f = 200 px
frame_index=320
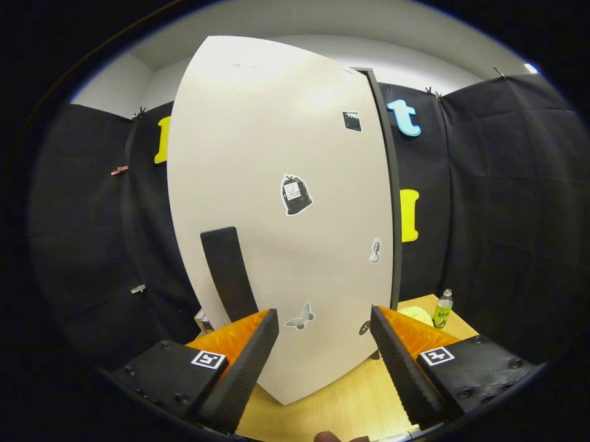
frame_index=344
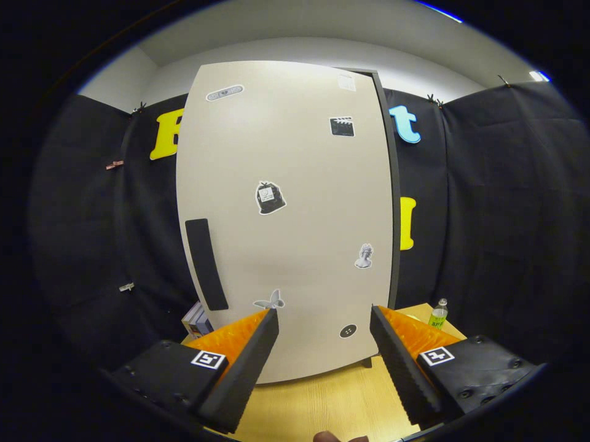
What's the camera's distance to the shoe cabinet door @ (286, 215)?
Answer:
0.265 metres
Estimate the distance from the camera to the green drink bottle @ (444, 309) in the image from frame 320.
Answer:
0.452 metres
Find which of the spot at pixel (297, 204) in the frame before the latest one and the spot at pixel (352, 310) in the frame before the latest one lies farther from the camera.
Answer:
The spot at pixel (352, 310) in the frame before the latest one
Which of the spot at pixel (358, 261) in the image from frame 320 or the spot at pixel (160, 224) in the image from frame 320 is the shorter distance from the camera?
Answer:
The spot at pixel (358, 261) in the image from frame 320
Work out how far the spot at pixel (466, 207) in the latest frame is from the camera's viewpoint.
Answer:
0.728 metres
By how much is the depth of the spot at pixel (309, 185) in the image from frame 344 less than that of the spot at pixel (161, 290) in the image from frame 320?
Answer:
0.520 metres
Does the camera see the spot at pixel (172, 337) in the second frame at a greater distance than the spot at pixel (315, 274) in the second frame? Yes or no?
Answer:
Yes
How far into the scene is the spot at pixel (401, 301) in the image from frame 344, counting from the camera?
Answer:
0.902 metres
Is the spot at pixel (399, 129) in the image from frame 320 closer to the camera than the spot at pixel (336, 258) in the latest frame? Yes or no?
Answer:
No
